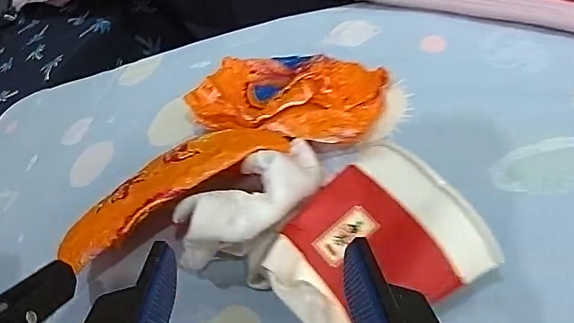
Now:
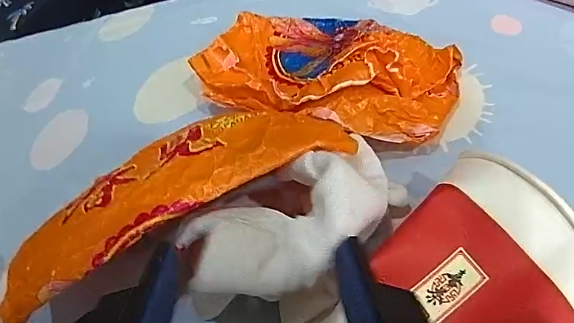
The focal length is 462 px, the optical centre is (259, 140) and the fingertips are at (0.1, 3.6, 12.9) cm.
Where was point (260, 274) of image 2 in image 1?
[229, 227]
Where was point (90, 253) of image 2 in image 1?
[115, 228]
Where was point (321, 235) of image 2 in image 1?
[268, 203]
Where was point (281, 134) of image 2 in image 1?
[237, 142]
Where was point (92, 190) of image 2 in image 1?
[116, 190]
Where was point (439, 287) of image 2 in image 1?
[343, 233]
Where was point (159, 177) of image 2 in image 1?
[159, 176]
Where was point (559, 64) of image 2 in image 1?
[474, 70]
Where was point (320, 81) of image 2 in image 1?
[271, 104]
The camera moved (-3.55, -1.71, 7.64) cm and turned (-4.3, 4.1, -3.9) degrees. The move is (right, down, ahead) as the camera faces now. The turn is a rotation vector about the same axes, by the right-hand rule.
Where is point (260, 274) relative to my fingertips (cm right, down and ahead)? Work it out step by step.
Same point in image 1: (229, 227)
Lens distortion: small
With the camera's turn undone = (229, 227) rotated by (4.3, -4.1, 3.9) degrees = (191, 189)
Parallax in y = 189 - 274 = -85 px
Pixels from centre = 189 - 140 = 49 px
Depth = (focal length × move down - pixels from centre × move ahead) / parallax = (462 × (-1.71) - 49 × 7.64) / (-85) = (-790.02 - 374.36) / (-85) = -1164.38 / (-85) = 13.7 cm
Right of the camera ≈ 0.0 cm
Down from the camera ≈ 4.1 cm
Offset = (right, down, depth) - fingertips = (0.0, 4.1, 13.7) - (0.1, 3.6, 12.9) = (-0.1, 0.5, 0.8) cm
Between the fingers? maybe
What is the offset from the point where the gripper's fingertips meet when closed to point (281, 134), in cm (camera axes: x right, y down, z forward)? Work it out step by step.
Same point in image 1: (237, 142)
Lens distortion: small
With the camera's turn undone = (237, 142) rotated by (4.3, -4.1, 3.9) degrees = (205, 105)
Parallax in x = 205 - 281 = -76 px
Pixels from centre = 205 - 259 = -54 px
Depth = (focal length × move right - pixels from centre × move ahead) / parallax = (462 × (-3.55) - (-54) × 7.64) / (-76) = (-1640.1 - (-412.56)) / (-76) = -1227.54 / (-76) = 16.2 cm
Right of the camera = (x - centre x) × depth / focal length = (281 - 259) × 16.2 / 462 = 0.8 cm
Down from the camera = (y - centre y) × depth / focal length = (134 - 140) × 16.2 / 462 = -0.2 cm
Offset = (right, down, depth) - fingertips = (0.8, -0.2, 16.2) - (0.1, 3.6, 12.9) = (0.7, -3.8, 3.3) cm
Between the fingers? no
